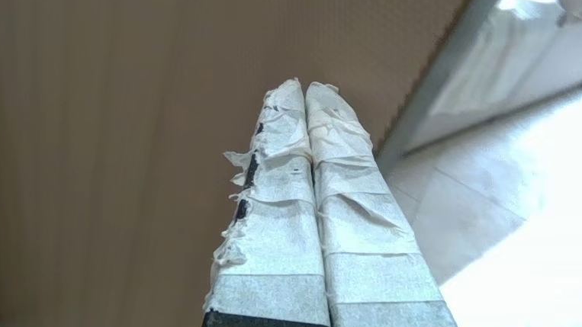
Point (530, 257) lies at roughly 147.1 centimetres from the camera.
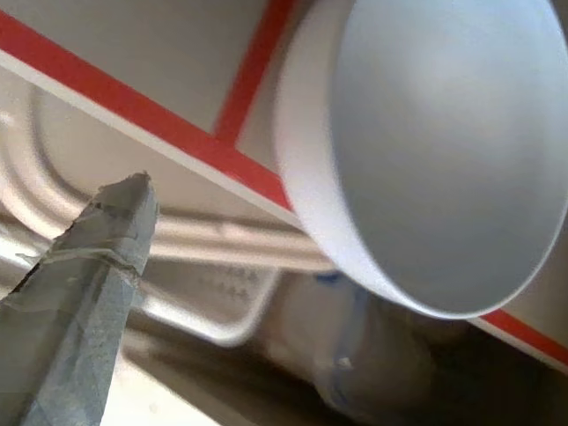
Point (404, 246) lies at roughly 19.9 centimetres from the camera.
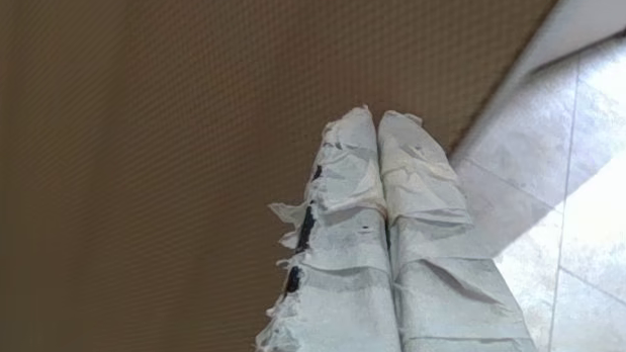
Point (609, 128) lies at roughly 212.6 centimetres from the camera.
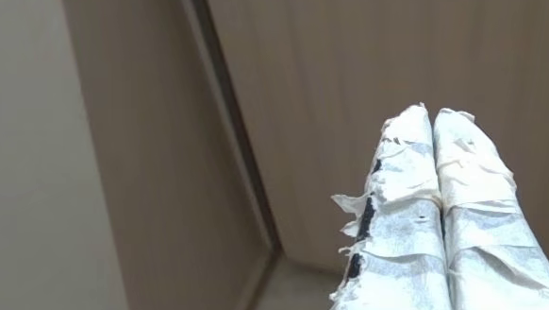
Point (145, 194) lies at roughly 66.0 centimetres from the camera.
